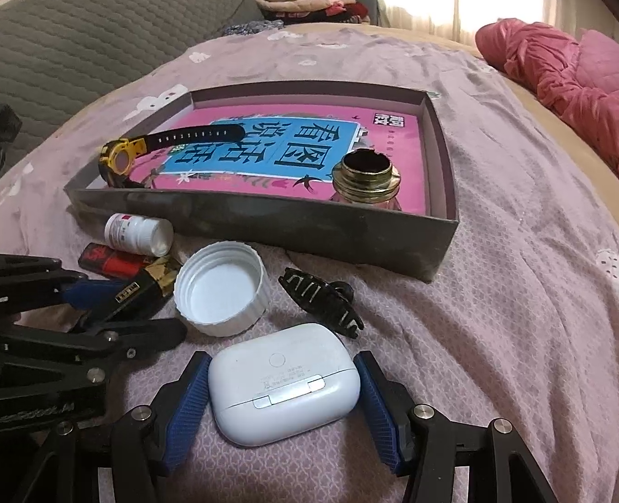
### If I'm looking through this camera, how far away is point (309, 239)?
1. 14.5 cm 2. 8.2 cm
1. 14.5 cm

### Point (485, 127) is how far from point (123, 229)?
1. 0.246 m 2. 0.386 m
2. 0.386 m

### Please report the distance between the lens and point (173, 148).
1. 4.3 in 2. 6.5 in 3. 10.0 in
3. 10.0 in

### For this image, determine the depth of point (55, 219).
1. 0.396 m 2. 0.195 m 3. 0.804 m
2. 0.195 m

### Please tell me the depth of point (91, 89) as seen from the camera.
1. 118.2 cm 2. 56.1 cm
2. 56.1 cm

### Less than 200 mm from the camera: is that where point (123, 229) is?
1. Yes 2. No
1. Yes

